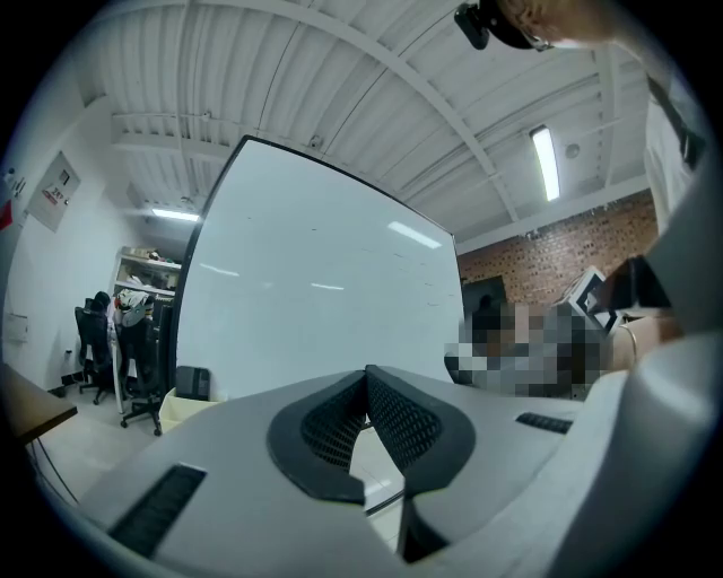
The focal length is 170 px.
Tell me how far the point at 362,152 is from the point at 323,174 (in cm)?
138.5

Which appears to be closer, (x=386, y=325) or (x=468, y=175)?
(x=386, y=325)

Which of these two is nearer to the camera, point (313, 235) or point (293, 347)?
point (293, 347)

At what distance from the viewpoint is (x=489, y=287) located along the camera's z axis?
5.975 ft

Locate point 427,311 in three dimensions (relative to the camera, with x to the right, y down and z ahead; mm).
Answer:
(267, 92, 670)

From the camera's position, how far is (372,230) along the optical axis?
58.5cm

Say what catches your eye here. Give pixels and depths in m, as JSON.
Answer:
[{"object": "whiteboard", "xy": [329, 295], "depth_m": 0.442}]

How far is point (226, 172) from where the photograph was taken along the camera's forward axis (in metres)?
0.33

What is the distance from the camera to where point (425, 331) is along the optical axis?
0.64 m

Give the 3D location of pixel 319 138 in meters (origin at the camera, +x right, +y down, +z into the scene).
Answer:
(-0.410, -1.426, 1.275)

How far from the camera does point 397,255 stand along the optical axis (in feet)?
2.07

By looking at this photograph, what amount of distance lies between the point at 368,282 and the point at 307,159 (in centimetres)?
47.7

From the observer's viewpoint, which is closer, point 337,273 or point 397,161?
point 337,273

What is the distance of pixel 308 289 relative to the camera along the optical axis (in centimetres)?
41.4

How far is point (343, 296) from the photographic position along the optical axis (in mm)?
467

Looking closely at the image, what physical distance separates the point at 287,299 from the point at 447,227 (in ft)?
9.54

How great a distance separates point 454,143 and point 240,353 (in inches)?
86.71

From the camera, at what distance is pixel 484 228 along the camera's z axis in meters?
2.49
